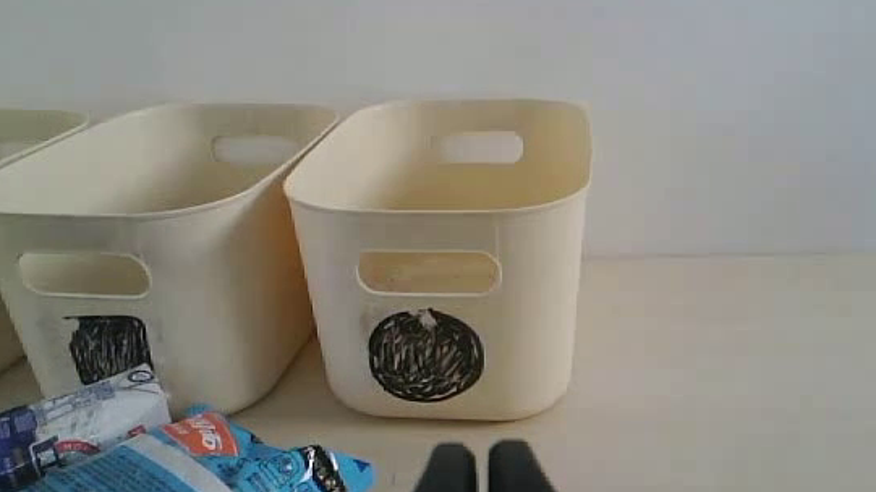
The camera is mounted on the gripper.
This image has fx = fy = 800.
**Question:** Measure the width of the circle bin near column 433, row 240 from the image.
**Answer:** The breadth of the circle bin near column 433, row 240 is about 0.157 metres.

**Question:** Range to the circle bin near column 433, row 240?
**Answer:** The circle bin near column 433, row 240 lies at roughly 0.418 metres from the camera.

